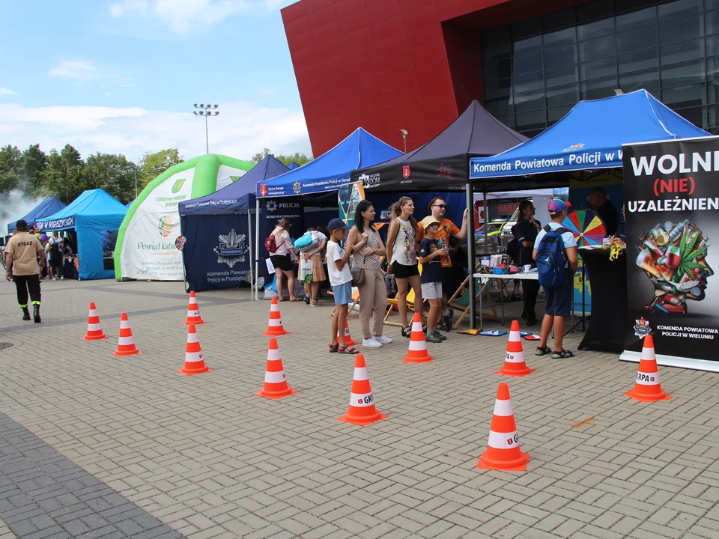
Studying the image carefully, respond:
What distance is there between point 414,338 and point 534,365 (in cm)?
144

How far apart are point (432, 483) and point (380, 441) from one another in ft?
2.92

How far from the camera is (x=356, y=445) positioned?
185 inches

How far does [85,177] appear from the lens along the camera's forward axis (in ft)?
190

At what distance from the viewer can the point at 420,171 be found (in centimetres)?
980

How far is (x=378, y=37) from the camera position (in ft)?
124

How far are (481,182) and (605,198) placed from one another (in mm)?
1987

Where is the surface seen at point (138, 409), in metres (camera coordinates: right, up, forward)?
(-2.14, -1.36, 5.93)

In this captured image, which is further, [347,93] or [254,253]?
[347,93]

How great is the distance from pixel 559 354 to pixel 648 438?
2773 millimetres

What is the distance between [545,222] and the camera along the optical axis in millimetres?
18179

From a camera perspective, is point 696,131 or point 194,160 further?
point 194,160

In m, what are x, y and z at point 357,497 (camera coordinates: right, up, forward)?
(-0.01, -1.42, 3.78)

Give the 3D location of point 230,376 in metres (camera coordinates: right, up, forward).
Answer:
(-1.51, -1.25, 7.13)

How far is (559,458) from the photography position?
428cm

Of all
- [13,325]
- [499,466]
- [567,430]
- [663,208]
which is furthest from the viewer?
[13,325]

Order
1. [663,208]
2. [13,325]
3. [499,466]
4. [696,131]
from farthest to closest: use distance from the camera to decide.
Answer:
[13,325]
[696,131]
[663,208]
[499,466]

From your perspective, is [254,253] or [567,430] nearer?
[567,430]

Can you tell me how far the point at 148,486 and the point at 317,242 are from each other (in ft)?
27.8

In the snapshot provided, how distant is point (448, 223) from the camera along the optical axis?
373 inches

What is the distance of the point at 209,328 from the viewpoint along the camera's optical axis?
1076 centimetres

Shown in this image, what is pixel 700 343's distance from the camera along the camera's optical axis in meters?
6.47

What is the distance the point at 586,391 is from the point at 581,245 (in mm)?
3059
